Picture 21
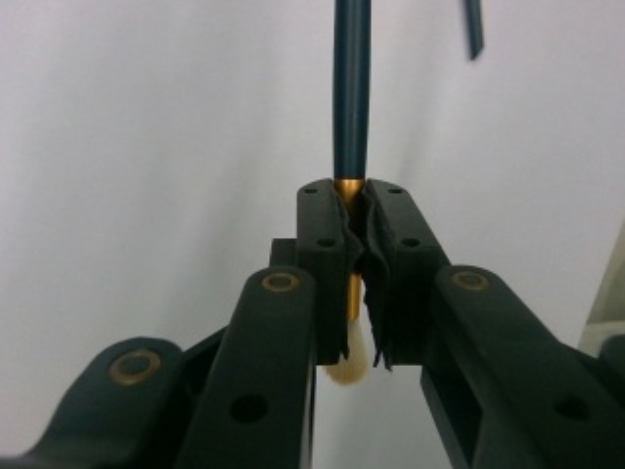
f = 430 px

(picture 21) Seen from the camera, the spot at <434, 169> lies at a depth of seventeen centimetres.
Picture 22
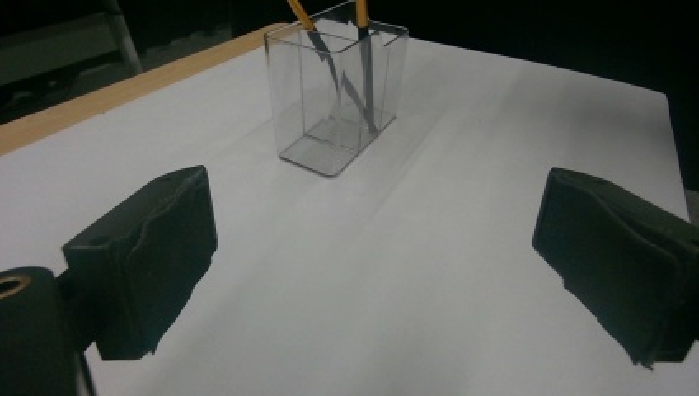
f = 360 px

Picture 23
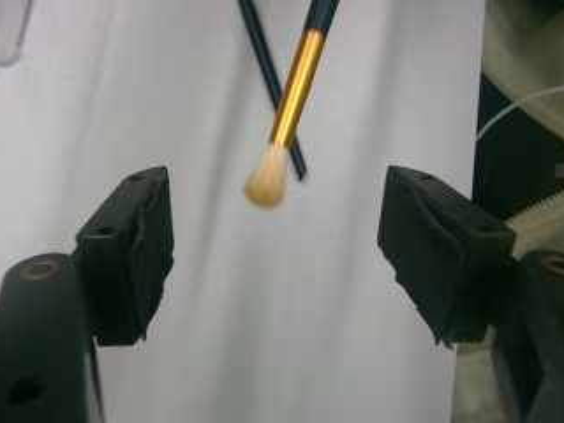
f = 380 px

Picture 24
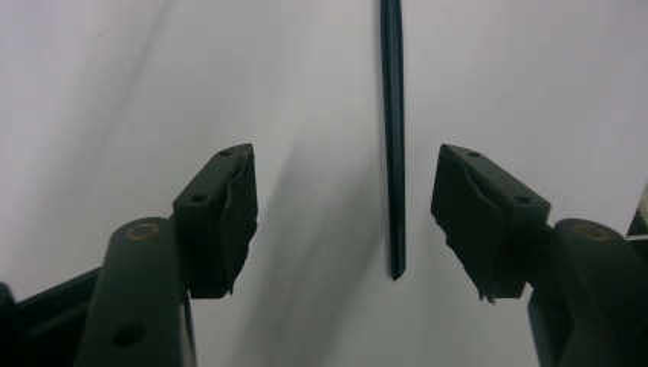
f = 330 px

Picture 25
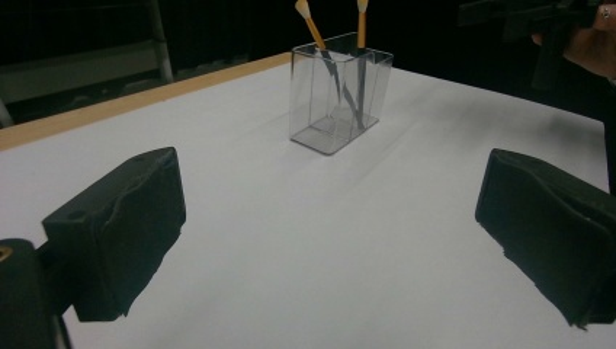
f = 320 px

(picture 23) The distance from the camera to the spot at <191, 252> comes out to nineteen centimetres.
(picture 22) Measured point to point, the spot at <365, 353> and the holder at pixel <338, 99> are sixteen centimetres apart.
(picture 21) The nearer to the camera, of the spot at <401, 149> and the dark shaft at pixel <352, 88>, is the dark shaft at pixel <352, 88>.
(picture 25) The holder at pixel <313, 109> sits thirty-three centimetres from the camera.
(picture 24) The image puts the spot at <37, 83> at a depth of twelve centimetres.
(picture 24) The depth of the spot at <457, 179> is nine centimetres.
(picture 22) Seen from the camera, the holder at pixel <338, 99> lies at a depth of twenty-five centimetres.
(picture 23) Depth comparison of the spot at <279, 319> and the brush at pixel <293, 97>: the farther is the spot at <279, 319>.
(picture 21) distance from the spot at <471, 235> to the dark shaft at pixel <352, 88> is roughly eleven centimetres
